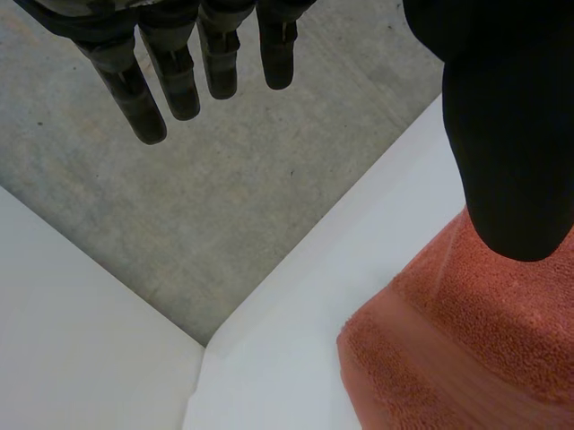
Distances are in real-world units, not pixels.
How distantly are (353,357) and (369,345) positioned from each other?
17mm

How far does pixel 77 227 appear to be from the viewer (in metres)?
0.621

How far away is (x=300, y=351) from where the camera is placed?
35.3 centimetres

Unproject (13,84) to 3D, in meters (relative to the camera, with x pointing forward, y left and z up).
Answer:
(0.572, 0.449, 0.219)

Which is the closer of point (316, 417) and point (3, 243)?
point (316, 417)

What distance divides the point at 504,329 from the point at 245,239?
0.503 m

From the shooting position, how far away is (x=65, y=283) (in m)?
0.526

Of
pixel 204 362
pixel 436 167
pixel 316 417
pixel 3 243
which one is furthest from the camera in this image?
pixel 204 362

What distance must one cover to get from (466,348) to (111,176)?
0.599 m

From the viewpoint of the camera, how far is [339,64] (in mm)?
628

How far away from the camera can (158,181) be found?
62.4 cm

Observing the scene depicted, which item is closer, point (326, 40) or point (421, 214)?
point (421, 214)

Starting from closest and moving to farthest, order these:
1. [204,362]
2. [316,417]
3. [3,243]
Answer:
[316,417] < [3,243] < [204,362]

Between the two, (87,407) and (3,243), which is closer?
(87,407)

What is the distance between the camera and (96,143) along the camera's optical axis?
0.602m

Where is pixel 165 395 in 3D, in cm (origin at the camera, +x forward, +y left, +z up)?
(48.4, 16.9, -24.6)

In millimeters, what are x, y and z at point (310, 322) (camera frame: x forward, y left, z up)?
(381, -25, -113)

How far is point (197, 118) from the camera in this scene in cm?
61.4

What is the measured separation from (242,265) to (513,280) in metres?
0.506

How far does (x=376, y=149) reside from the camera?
2.163 ft

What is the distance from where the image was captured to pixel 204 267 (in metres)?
0.658

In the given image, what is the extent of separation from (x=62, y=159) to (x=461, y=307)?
64.3 cm

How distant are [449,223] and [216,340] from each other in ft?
1.537
